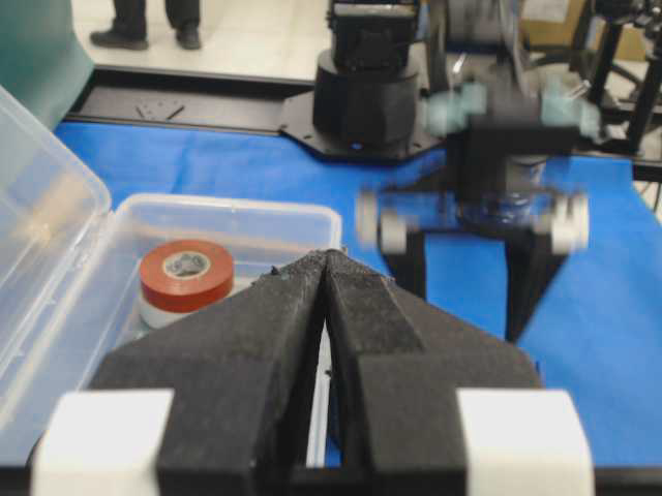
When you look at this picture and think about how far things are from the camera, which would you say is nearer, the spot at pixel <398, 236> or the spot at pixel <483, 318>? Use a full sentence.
Of the spot at pixel <398, 236> and the spot at pixel <483, 318>, the camera is closer to the spot at pixel <398, 236>.

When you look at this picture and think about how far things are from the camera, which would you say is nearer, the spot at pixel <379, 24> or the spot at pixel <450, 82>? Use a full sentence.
Of the spot at pixel <379, 24> and the spot at pixel <450, 82>, the camera is closer to the spot at pixel <450, 82>.

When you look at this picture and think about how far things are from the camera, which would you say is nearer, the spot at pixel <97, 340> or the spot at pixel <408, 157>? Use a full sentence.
Of the spot at pixel <97, 340> and the spot at pixel <408, 157>, the camera is closer to the spot at pixel <97, 340>.

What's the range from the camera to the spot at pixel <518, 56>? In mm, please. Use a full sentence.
From where the picture was taken, the spot at pixel <518, 56> is about 360 mm away.

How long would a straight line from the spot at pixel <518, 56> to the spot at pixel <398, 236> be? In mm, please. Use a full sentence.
The straight-line distance between the spot at pixel <518, 56> and the spot at pixel <398, 236> is 119 mm.

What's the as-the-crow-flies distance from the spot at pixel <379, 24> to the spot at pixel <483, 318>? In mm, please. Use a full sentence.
The real-world distance between the spot at pixel <379, 24> and the spot at pixel <483, 318> is approximately 290 mm.

